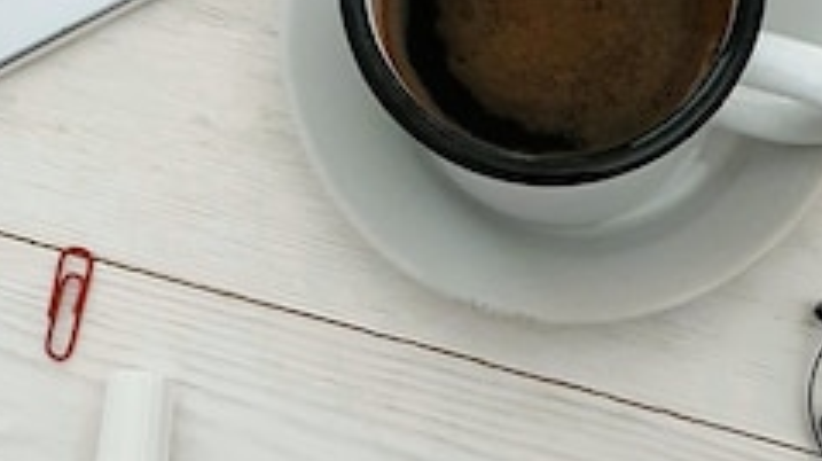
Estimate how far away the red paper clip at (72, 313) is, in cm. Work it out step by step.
Opposite edges: (80, 247), (53, 363)
Real size ≈ 4.3 cm
Size in pixels = √((80 - 53)² + (363 - 247)²) = 119 px
Focal length ≈ 1970 px
Distance from the camera = focal length · real size / size in pixels = 1970 · 4.3 / 119 = 71.2 cm
